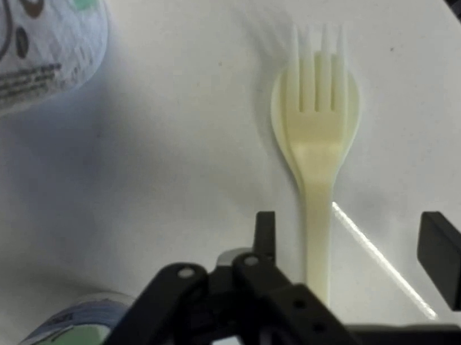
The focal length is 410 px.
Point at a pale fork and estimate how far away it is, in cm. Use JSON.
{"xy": [317, 165], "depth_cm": 17.2}
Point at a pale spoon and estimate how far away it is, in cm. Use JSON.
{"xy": [354, 102], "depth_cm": 17.0}
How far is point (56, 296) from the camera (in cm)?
19.8
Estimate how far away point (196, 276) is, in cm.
11.3
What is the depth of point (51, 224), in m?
0.188
